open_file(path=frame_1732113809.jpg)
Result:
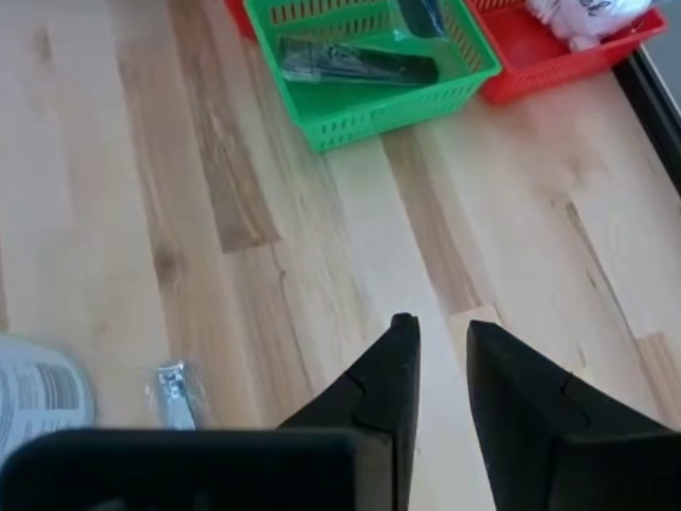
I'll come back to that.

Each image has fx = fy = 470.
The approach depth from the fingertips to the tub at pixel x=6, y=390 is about seven centimetres.
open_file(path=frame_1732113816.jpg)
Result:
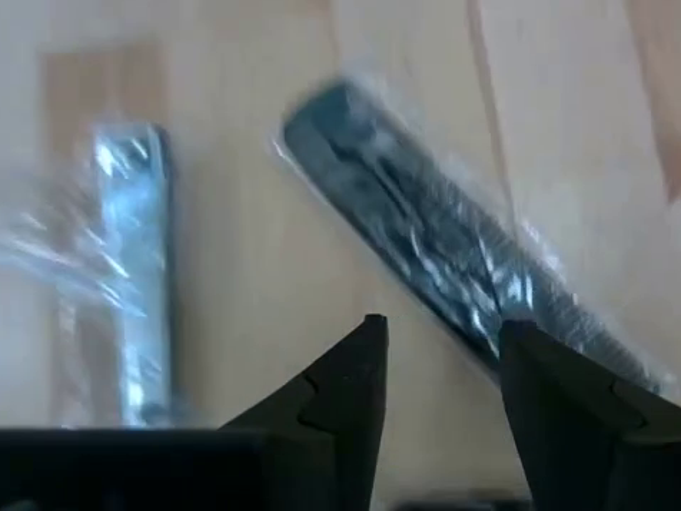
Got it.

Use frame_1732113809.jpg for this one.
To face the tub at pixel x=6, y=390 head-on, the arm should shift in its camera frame down.
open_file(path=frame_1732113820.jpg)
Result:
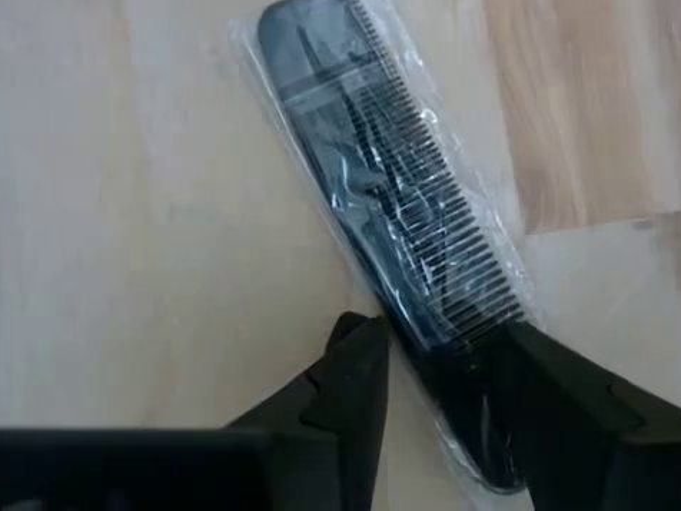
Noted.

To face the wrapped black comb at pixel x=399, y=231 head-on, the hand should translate one centimetre to the left and two centimetres up.
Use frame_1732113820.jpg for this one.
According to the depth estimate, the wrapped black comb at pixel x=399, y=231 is eleven centimetres from the camera.
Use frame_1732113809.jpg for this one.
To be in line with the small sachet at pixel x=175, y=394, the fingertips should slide fifteen centimetres to the left.
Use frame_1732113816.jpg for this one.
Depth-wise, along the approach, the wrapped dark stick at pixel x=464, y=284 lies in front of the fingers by two centimetres.
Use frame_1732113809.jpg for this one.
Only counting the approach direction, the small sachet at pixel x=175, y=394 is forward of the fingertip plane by fourteen centimetres.
